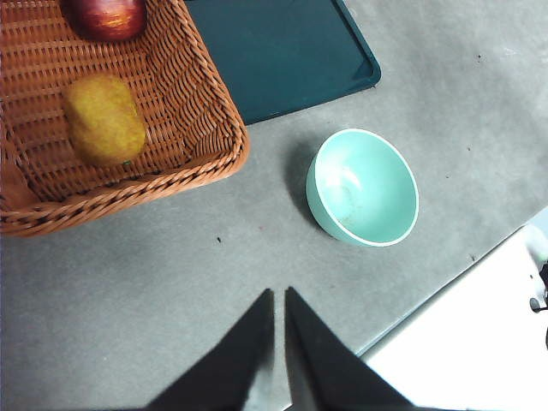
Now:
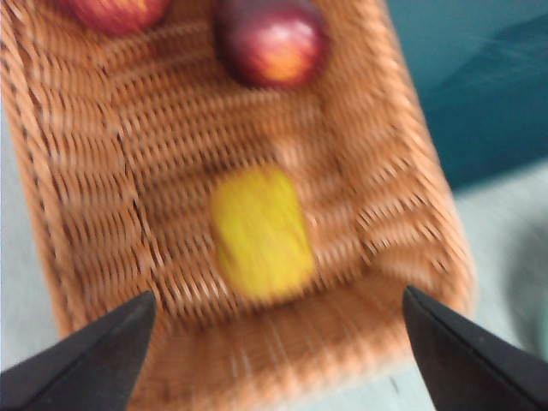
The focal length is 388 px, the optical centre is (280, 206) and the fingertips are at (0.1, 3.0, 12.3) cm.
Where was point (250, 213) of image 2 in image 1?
[96, 94]
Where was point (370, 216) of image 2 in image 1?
[185, 122]
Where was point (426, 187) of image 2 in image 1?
[214, 87]
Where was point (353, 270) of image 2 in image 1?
[179, 161]
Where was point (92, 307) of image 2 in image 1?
out of view
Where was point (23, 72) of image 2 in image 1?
out of view
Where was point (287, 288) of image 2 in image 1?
[129, 153]
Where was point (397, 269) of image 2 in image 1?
[206, 148]
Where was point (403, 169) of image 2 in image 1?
[200, 82]
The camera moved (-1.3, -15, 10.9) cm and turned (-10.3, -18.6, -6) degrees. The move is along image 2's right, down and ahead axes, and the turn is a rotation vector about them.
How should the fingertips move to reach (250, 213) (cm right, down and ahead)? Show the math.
Match in image 1: (96, 94)
Lens distortion: small
Corrected for the turn = (96, 94) rotated by (10.3, 18.6, 6) degrees = (242, 15)
Shift in y = 15 − 213 = -198 px
Pixels from centre = 15 − 206 = -191 px
Depth = (focal length × move down − pixels from centre × move ahead) / shift = (388 × (-15) − (-191) × 10.9) / (-198) = (-5820 − (-2081.9)) / (-198) = -3738.1 / (-198) = 18.9 cm
Right of the camera = (x − centre x) × depth / focal length = (250 − 280) × 18.9 / 388 = -1.5 cm
Down from the camera = (y − centre y) × depth / focal length = (213 − 206) × 18.9 / 388 = 0.3 cm
Offset = (right, down, depth) − fingertips = (-1.5, 0.3, 18.9) − (0.1, 3.0, 12.3) = (-1.6, -2.7, 6.6) cm
Is that point where the fingertips would close? no
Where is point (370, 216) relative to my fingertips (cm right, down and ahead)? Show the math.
Match in image 1: (185, 122)
Lens distortion: small
Corrected for the turn = (185, 122) rotated by (10.3, 18.6, 6) degrees = (325, 44)
Shift in y = 44 − 216 = -172 px
Pixels from centre = 44 − 206 = -162 px
Depth = (focal length × move down − pixels from centre × move ahead) / shift = (388 × (-15) − (-162) × 10.9) / (-172) = (-5820 − (-1765.8)) / (-172) = -4054.2 / (-172) = 23.6 cm
Right of the camera = (x − centre x) × depth / focal length = (370 − 280) × 23.6 / 388 = 5.5 cm
Down from the camera = (y − centre y) × depth / focal length = (216 − 206) × 23.6 / 388 = 0.6 cm
Offset = (right, down, depth) − fingertips = (5.5, 0.6, 23.6) − (0.1, 3.0, 12.3) = (5.4, -2.4, 11.3) cm
Is that point where the fingertips would close? no
